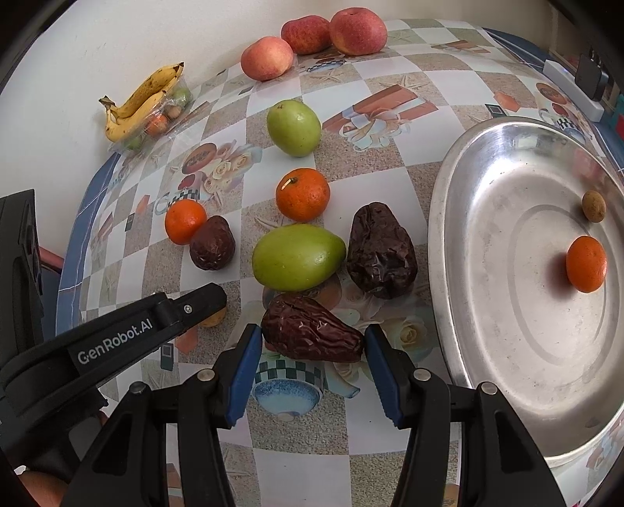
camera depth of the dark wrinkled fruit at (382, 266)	11 cm
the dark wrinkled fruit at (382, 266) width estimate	4 cm
